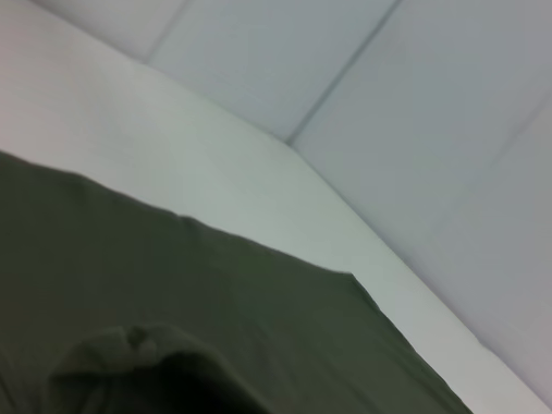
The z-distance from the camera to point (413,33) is 127 cm.
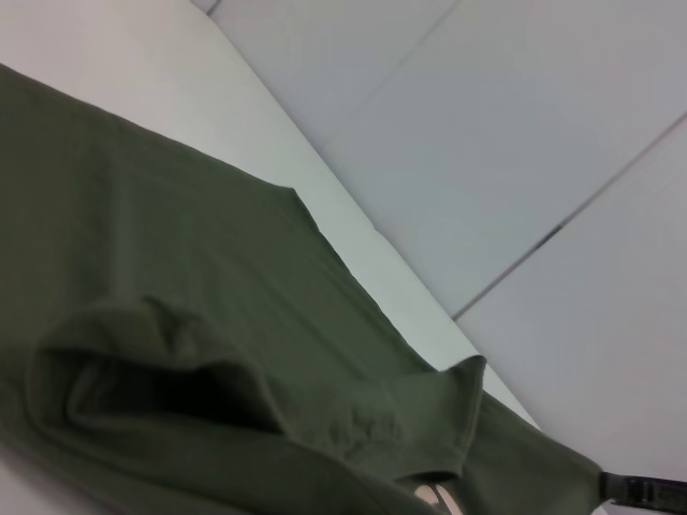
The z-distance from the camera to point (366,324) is 62 cm.
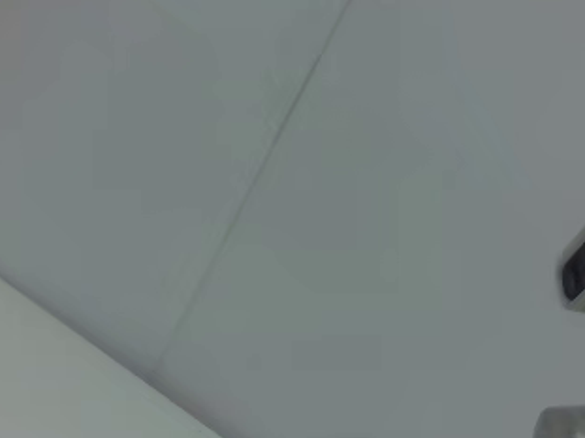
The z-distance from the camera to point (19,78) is 118 cm.
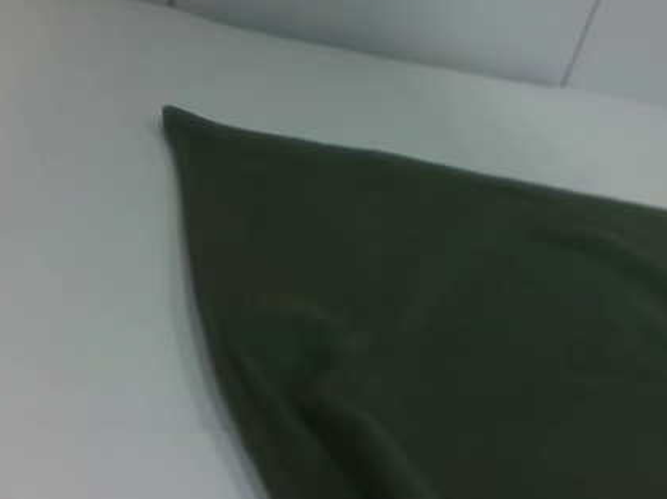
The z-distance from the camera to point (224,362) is 38 cm.
